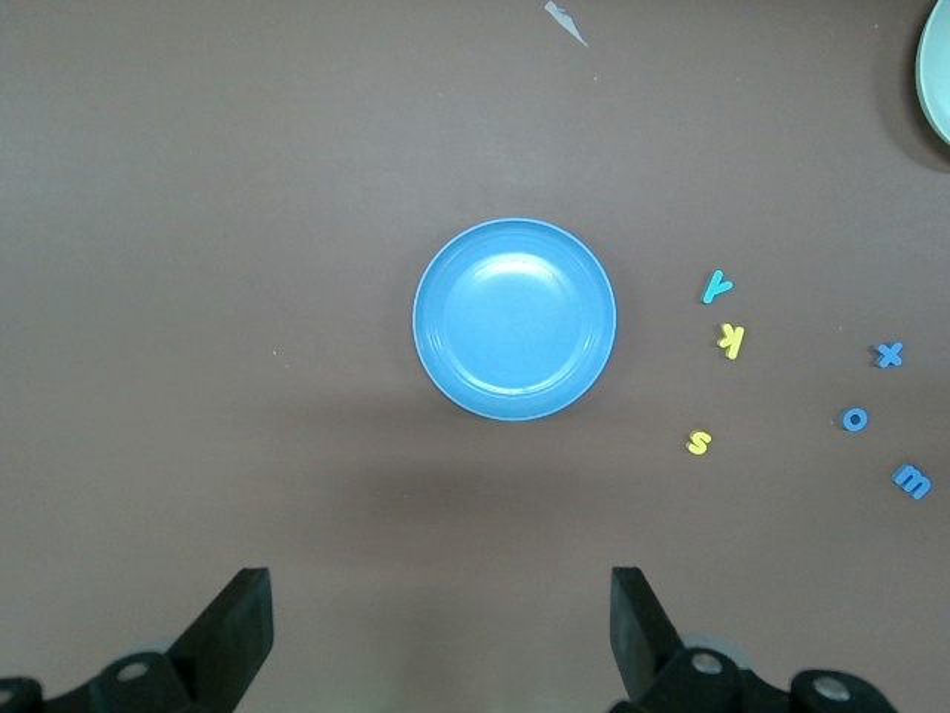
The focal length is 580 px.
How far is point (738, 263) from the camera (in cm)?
57.7
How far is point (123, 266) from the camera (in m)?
0.574
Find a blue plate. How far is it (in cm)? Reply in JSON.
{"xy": [515, 311], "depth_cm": 57.5}
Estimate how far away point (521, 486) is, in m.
0.611
